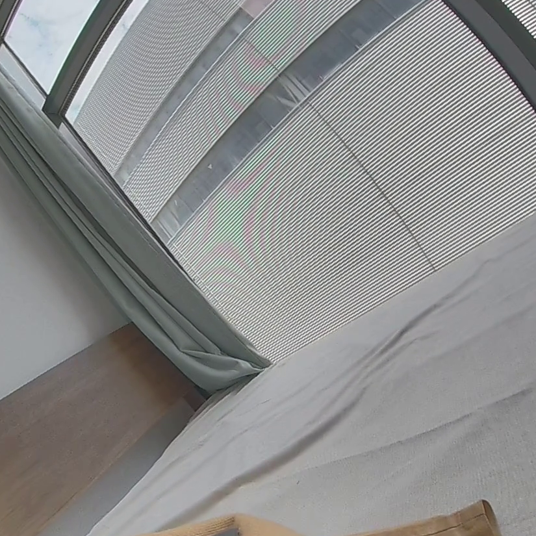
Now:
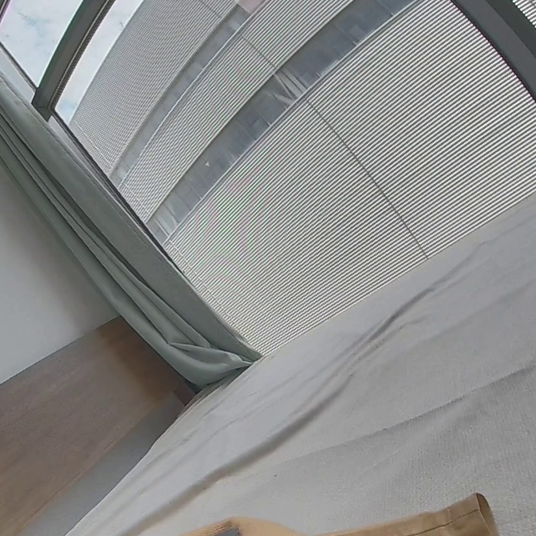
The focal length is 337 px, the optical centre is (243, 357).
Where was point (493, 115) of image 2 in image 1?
[499, 132]
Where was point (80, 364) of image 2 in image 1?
[93, 370]
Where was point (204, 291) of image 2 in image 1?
[215, 299]
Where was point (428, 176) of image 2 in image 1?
[435, 191]
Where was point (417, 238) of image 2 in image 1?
[423, 251]
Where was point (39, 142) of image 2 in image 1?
[49, 147]
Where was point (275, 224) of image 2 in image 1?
[286, 235]
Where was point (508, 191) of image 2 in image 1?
[512, 206]
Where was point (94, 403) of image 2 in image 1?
[108, 409]
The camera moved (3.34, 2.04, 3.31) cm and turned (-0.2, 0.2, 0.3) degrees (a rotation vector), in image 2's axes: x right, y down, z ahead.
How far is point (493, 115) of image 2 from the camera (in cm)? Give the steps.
Same point in image 1: (499, 132)
Lens distortion: too large to triangulate
Estimated depth ≈ 66.6 cm
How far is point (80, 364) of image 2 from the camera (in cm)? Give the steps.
Same point in image 1: (93, 370)
Lens distortion: too large to triangulate
Estimated depth ≈ 115.0 cm
